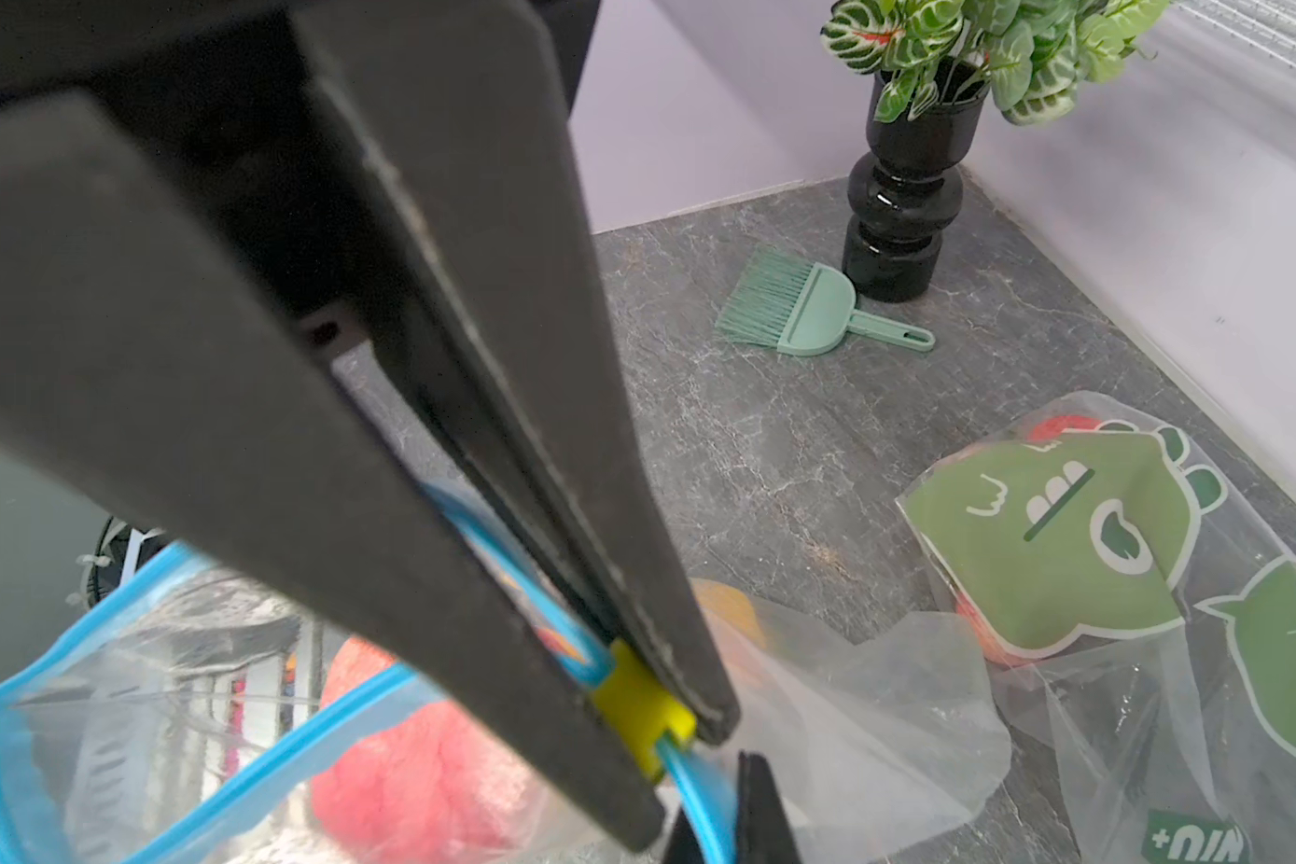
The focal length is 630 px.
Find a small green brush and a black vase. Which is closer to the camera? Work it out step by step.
Small green brush: at (788, 311), depth ≈ 59.8 cm
Black vase: at (907, 179), depth ≈ 53.4 cm
Comparison: 53.4 < 59.8
Closer: black vase
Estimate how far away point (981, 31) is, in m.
0.42
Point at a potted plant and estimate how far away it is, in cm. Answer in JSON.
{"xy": [988, 7], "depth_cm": 40.7}
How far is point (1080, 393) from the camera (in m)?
0.46
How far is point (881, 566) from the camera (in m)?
0.45
